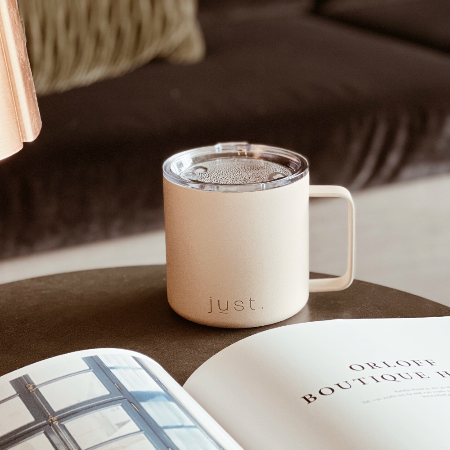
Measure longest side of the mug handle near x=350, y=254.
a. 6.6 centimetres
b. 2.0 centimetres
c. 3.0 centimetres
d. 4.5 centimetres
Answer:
a
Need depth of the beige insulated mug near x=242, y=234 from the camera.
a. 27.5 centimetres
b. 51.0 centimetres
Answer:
b
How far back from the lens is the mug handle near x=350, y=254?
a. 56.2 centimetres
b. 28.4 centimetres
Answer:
a
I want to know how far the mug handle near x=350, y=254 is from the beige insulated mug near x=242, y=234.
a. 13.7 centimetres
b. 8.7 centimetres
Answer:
b
